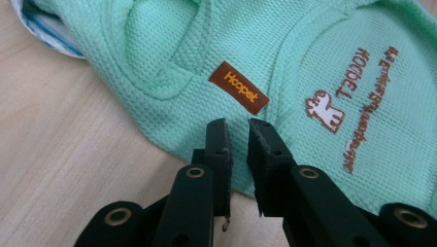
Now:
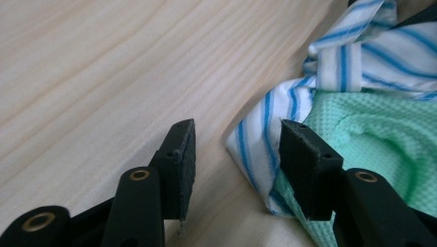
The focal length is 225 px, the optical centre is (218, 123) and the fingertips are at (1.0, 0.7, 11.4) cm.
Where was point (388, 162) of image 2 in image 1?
[182, 14]
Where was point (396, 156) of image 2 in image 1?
[190, 8]
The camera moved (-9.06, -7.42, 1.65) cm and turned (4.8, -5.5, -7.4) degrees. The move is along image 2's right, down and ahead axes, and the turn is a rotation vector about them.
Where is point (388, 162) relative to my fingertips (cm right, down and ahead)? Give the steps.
Match in image 1: (182, 14)
Lens distortion: small
With the camera's turn undone = (182, 14) rotated by (-4.8, 5.5, 7.4) degrees = (217, 35)
Disparity in x = 217 − 388 = -171 px
Pixels from centre = 217 − 218 = -1 px
Depth = (focal length × move right − pixels from centre × move ahead) / disparity = (225 × (-9.06) − (-1) × 1.65) / (-171) = (-2038.5 − (-1.65)) / (-171) = -2036.85 / (-171) = 11.9 cm
Right of the camera = (x − centre x) × depth / focal length = (388 − 218) × 11.9 / 225 = 9.0 cm
Down from the camera = (y − centre y) × depth / focal length = (162 − 123) × 11.9 / 225 = 2.1 cm
From the fingertips = (right, down, depth) − fingertips = (9.0, 2.1, 11.9) − (1.0, 0.7, 11.4) = (8.0, 1.4, 0.5) cm
Is that point where the fingertips would close? no
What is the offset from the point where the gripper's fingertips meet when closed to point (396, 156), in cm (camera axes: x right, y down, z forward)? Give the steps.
Match in image 1: (190, 8)
Lens distortion: small
With the camera's turn undone = (190, 8) rotated by (-4.8, 5.5, 7.4) degrees = (226, 30)
Disparity in x = 226 − 396 = -170 px
Pixels from centre = 226 − 218 = 8 px
Depth = (focal length × move right − pixels from centre × move ahead) / disparity = (225 × (-9.06) − 8 × 1.65) / (-170) = (-2038.5 − 13.2) / (-170) = -2051.7 / (-170) = 12.1 cm
Right of the camera = (x − centre x) × depth / focal length = (396 − 218) × 12.1 / 225 = 9.6 cm
Down from the camera = (y − centre y) × depth / focal length = (156 − 123) × 12.1 / 225 = 1.8 cm
From the fingertips = (right, down, depth) − fingertips = (9.6, 1.8, 12.1) − (1.0, 0.7, 11.4) = (8.6, 1.1, 0.7) cm
Is that point where the fingertips would close? no
